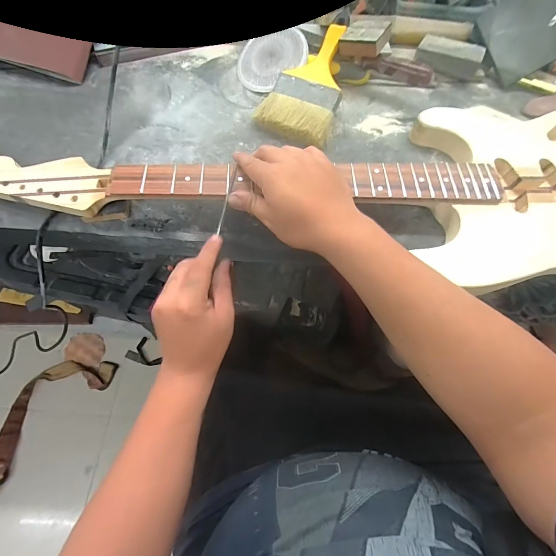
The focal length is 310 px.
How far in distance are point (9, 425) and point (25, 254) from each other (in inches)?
22.15

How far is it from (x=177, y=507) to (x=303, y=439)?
21.3 centimetres

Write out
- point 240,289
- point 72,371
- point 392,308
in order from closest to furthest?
point 392,308
point 240,289
point 72,371

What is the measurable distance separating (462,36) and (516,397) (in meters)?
0.623

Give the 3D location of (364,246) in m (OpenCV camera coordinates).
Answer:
(0.082, -0.030, 0.294)

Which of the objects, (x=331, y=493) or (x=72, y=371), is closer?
(x=331, y=493)

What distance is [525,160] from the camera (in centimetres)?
40.9

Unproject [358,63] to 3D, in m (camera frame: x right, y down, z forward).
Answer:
(0.125, -0.335, 0.485)

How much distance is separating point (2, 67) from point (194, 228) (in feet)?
1.478

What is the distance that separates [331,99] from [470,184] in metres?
0.223

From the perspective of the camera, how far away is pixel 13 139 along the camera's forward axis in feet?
1.436

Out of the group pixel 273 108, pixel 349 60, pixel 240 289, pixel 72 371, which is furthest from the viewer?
pixel 72 371

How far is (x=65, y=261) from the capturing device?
76.7 centimetres

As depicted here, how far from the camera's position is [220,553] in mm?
300

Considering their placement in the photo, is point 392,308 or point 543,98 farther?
point 543,98

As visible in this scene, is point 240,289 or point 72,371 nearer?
point 240,289

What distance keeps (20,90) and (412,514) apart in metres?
0.753

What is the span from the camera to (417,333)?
0.286 meters

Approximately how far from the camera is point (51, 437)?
37.39 inches

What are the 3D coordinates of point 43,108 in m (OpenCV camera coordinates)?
(-0.352, -0.255, 0.467)

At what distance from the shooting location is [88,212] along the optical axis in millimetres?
365

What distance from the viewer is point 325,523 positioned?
0.283m

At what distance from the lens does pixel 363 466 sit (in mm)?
351
